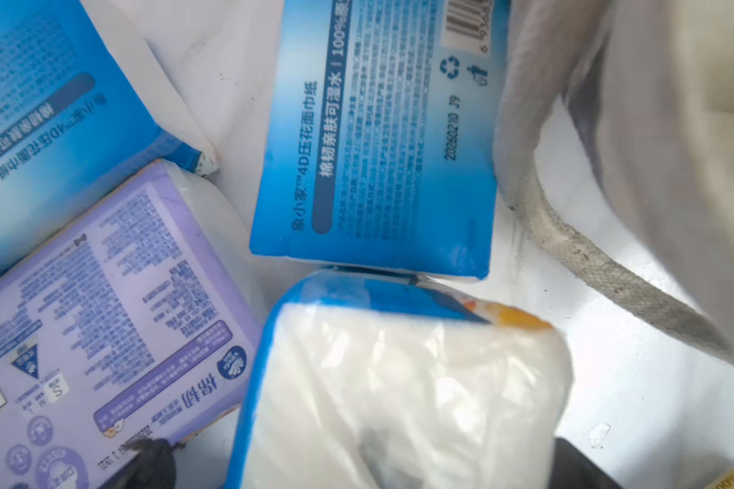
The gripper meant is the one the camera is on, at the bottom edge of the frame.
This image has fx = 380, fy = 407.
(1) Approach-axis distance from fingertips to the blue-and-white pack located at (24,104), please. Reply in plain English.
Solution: Roughly 9.0 centimetres ahead of the tips.
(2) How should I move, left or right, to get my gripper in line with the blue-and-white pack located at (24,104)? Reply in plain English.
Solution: Left.
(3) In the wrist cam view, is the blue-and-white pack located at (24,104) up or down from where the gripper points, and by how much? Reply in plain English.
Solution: Shift 6.9 centimetres up to line up.
